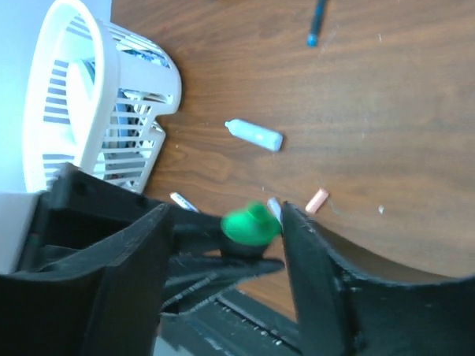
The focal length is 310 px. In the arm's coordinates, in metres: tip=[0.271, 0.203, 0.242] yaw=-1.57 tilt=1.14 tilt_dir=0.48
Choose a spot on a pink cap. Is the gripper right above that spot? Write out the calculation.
Pink cap: pixel (316, 201)
Going straight down, the gripper lands at: (388, 199)
Gap right in the image ≈ -0.073 m
Gap up in the image ≈ -0.003 m
Image right, in the arm's axes = (cos(yaw), sin(yaw)) = (cos(-1.57), sin(-1.57)) = (0.001, -1.000)
Image up, in the arm's axes = (-sin(yaw), cos(yaw)) = (1.000, 0.001)
Move = gap right × image right + gap up × image up = -0.073 × (0.001, -1.000) + (-0.003) × (1.000, 0.001) = (-0.003, 0.073) m
Target = tip + move = (0.271, 0.203) + (-0.003, 0.073) = (0.268, 0.276) m
Distance to move = √((-0.003)² + 0.073²) = 0.073 m
Lined up (within 0.02 m)? 0.073 ≥ 0.02, so no
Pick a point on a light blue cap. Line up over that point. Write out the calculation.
Light blue cap: pixel (254, 134)
Going straight down, the gripper lands at: (388, 199)
Gap right in the image ≈ -0.157 m
Gap up in the image ≈ 0.081 m
Image right, in the arm's axes = (cos(yaw), sin(yaw)) = (cos(-1.57), sin(-1.57)) = (0.001, -1.000)
Image up, in the arm's axes = (-sin(yaw), cos(yaw)) = (1.000, 0.001)
Move = gap right × image right + gap up × image up = -0.157 × (0.001, -1.000) + 0.081 × (1.000, 0.001) = (0.081, 0.157) m
Target = tip + move = (0.271, 0.203) + (0.081, 0.157) = (0.352, 0.360) m
Distance to move = √(0.081² + 0.157²) = 0.177 m
Lined up already (within 0.02 m)? 0.177 ≥ 0.02, so no
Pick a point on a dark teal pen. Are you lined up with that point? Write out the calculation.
Dark teal pen: pixel (319, 10)
Going straight down, the gripper lands at: (388, 199)
Gap right in the image ≈ -0.062 m
Gap up in the image ≈ 0.215 m
Image right, in the arm's axes = (cos(yaw), sin(yaw)) = (cos(-1.57), sin(-1.57)) = (0.001, -1.000)
Image up, in the arm's axes = (-sin(yaw), cos(yaw)) = (1.000, 0.001)
Move = gap right × image right + gap up × image up = -0.062 × (0.001, -1.000) + 0.215 × (1.000, 0.001) = (0.215, 0.062) m
Target = tip + move = (0.271, 0.203) + (0.215, 0.062) = (0.486, 0.265) m
Distance to move = √(0.215² + 0.062²) = 0.224 m
Lined up (within 0.02 m)? 0.224 ≥ 0.02, so no
